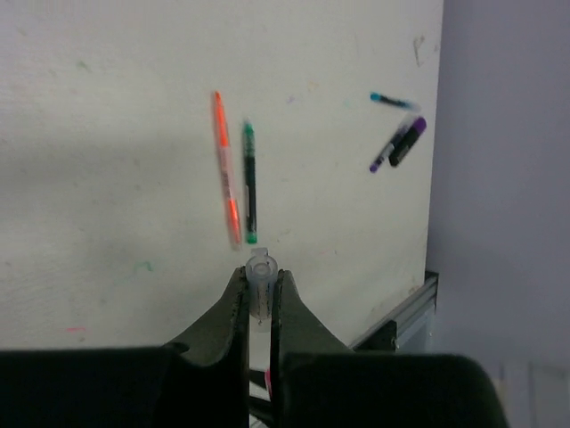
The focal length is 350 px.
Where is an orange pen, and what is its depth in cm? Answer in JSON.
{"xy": [226, 168], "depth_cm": 31.0}
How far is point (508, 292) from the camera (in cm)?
65.7
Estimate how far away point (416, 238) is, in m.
0.654
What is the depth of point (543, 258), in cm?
60.6
